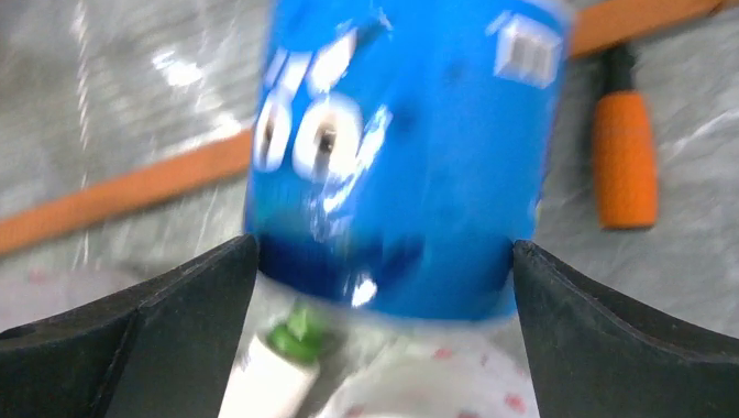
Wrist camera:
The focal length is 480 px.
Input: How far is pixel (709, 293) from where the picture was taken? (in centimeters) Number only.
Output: 21.9
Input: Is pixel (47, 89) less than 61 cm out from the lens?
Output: Yes
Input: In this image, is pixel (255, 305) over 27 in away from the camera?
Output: No
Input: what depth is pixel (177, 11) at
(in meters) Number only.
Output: 0.303
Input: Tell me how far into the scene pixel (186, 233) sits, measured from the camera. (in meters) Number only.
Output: 0.302
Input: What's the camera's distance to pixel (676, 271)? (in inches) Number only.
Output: 8.8
